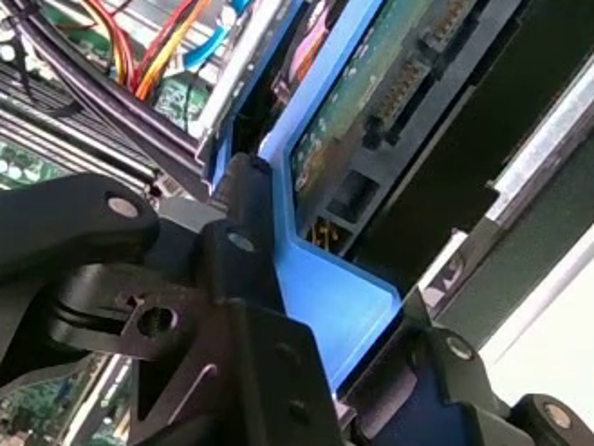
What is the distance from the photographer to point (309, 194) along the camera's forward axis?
155mm

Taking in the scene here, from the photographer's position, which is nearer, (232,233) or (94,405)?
(232,233)

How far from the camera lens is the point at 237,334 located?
9.0 cm

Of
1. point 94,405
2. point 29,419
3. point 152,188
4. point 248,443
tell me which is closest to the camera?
point 248,443

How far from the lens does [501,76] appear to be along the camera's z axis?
0.14m

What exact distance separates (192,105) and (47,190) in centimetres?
24.3

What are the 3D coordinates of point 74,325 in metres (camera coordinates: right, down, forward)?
(-0.033, 0.015, 0.105)

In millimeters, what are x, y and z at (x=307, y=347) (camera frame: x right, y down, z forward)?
(1, 17, 94)

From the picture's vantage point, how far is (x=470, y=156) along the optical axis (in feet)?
0.49

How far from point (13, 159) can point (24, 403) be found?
16.1cm

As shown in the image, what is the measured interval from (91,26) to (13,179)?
8.9 cm

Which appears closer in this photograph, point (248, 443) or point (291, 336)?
point (248, 443)

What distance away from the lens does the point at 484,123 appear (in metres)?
0.15

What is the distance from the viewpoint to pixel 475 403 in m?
0.12

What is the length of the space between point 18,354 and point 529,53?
0.11 meters

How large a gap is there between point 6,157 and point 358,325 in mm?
269

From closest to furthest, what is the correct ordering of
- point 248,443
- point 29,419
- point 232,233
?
point 248,443
point 232,233
point 29,419

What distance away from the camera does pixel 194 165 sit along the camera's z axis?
27.9cm

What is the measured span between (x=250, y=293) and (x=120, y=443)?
371mm

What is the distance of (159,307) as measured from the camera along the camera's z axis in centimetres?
10.9

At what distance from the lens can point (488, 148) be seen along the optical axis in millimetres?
150

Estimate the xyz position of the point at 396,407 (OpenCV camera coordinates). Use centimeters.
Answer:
(1.8, 3.4, 12.9)

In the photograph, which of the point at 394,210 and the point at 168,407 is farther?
the point at 394,210
